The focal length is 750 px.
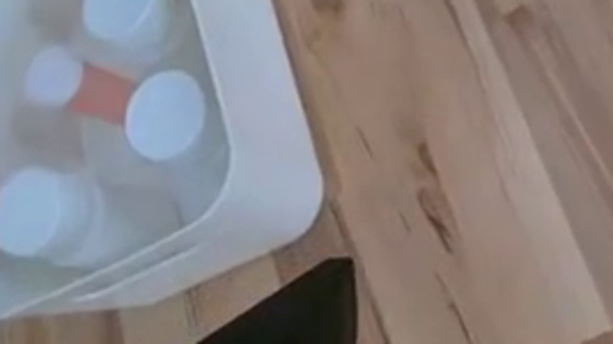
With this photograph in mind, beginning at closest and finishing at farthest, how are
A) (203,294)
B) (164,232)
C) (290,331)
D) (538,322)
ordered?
(290,331) → (538,322) → (164,232) → (203,294)

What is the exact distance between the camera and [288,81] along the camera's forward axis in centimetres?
36.1

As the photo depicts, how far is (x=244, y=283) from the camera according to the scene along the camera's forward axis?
1.183 feet

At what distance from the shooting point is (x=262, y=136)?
0.31 m

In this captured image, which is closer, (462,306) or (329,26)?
(462,306)

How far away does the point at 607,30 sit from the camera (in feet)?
0.97

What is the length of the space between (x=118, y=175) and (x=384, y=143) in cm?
11.7

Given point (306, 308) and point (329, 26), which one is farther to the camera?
point (329, 26)

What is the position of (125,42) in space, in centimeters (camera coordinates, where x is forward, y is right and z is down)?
(32.7, -7.2, -5.3)

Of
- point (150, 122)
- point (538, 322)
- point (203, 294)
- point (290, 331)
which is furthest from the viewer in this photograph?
point (203, 294)

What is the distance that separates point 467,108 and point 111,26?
0.15 metres

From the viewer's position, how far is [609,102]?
11.38 inches

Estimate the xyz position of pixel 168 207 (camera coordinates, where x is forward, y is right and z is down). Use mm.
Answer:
(350, -58, 16)

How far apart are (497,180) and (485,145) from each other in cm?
1.6

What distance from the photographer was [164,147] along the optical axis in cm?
30.2

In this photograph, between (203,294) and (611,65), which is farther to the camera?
(203,294)

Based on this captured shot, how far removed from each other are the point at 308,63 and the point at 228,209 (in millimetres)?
115

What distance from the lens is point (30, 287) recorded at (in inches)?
12.97

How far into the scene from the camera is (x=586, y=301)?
278 mm

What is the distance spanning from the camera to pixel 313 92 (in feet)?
1.19

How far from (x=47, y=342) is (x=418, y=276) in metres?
0.20

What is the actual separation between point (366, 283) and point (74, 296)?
0.11 m

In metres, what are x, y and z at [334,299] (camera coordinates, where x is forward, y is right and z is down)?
(0.093, 0.004, 0.016)
